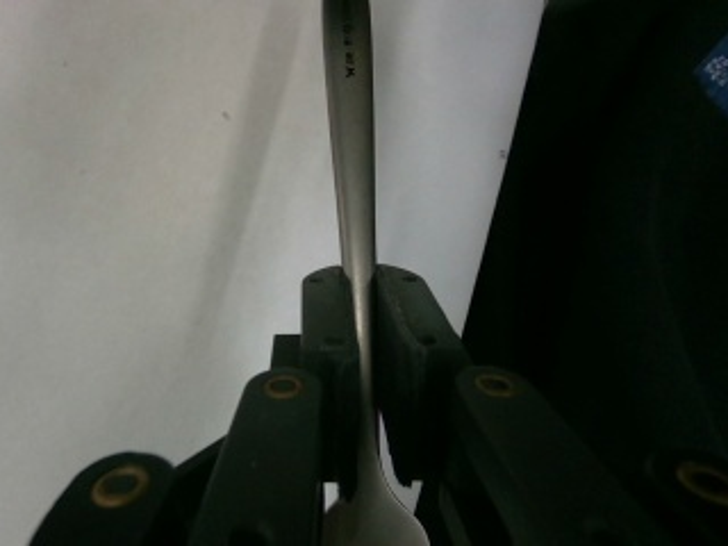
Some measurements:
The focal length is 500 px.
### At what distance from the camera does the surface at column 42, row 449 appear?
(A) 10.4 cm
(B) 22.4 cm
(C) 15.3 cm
(C)

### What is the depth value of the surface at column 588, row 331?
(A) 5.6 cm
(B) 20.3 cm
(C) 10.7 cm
(B)

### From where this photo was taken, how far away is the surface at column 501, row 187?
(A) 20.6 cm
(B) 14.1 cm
(A)

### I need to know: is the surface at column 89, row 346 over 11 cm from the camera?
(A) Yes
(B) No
(A)

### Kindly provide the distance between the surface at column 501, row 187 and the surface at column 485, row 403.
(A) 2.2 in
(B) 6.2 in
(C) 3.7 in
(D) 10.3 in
(B)

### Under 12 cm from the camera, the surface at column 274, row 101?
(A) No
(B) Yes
(A)

